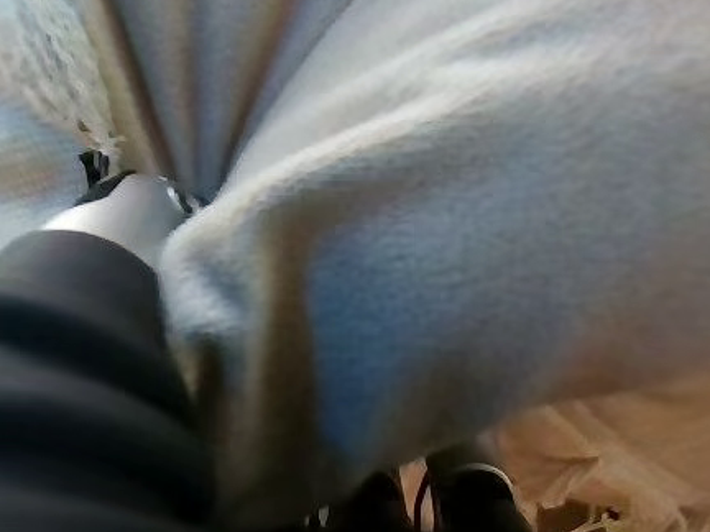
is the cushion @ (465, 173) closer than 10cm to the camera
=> Yes.
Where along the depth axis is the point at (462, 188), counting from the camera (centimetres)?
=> About 6.2cm.
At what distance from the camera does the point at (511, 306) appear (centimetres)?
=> About 6.5cm.
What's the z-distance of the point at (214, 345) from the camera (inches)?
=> About 2.5in.
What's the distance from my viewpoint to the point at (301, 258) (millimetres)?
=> About 65mm.
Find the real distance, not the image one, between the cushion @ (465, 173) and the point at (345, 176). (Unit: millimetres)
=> About 14mm.
